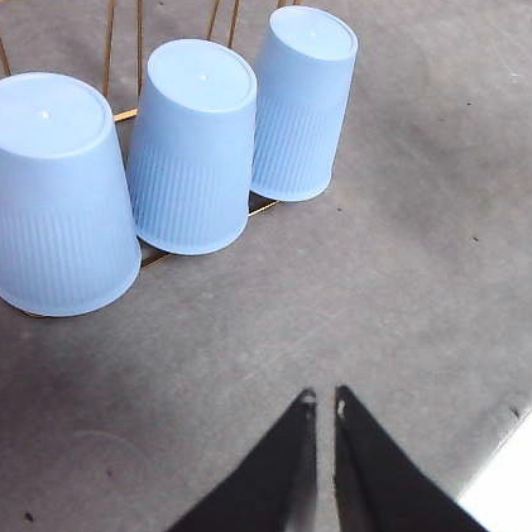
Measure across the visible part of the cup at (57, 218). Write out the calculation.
Actual size: about 12.5 cm
Opposite edges: (46, 74), (65, 314)
Size in the image = sqrt((65 - 46)^2 + (314 - 74)^2) = 241 px
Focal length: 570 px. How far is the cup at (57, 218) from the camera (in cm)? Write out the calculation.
Distance = focal length * actual size / size in the image = 570 * 12.5 / 241 = 29.6 cm
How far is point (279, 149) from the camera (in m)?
0.372
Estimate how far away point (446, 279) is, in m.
0.479
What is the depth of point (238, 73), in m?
0.303
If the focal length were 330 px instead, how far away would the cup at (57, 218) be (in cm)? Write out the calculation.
Distance = focal length * actual size / size in the image = 330 * 12.5 / 241 = 17.1 cm
